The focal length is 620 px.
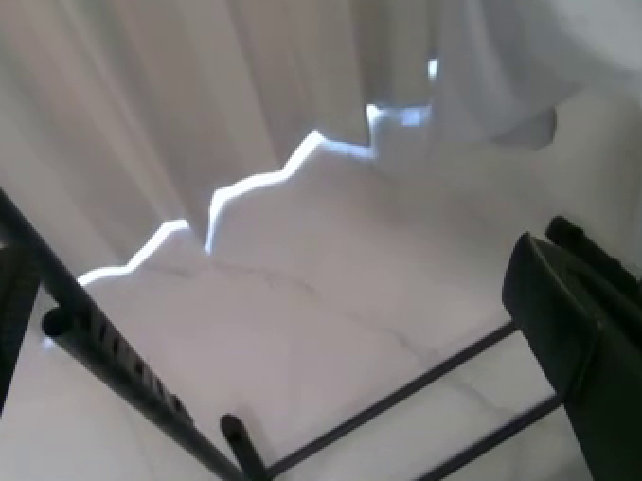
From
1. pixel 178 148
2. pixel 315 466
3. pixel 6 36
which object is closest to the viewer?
pixel 6 36

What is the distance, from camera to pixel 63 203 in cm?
113.0

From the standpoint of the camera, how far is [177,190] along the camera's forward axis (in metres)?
1.23

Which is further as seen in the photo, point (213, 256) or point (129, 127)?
point (213, 256)

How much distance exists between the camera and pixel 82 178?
112.1 cm

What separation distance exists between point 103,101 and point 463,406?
0.80 metres

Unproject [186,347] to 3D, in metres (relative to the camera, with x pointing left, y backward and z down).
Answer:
(0.270, -1.200, 0.213)

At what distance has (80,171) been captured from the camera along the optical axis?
3.639 feet

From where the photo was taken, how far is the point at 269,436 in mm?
1081

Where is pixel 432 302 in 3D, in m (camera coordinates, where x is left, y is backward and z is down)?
(-0.201, -1.192, 0.116)

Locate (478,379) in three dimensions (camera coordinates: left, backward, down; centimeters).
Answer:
(-26.1, -109.5, 23.9)

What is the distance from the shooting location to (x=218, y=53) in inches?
43.92

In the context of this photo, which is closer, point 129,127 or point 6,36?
point 6,36

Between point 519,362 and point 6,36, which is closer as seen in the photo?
point 6,36

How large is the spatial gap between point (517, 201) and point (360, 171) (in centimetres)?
32.0

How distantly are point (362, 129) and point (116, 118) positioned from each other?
0.56 m

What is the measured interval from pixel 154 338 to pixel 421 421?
54.2cm

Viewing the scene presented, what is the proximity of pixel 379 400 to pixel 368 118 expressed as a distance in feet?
2.17

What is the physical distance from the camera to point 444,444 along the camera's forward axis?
1.04 meters

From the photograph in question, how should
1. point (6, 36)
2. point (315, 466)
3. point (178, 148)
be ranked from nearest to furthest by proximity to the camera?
point (6, 36) < point (315, 466) < point (178, 148)

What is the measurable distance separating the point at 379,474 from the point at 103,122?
768 millimetres

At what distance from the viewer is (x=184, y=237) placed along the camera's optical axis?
1333mm

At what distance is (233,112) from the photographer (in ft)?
4.04
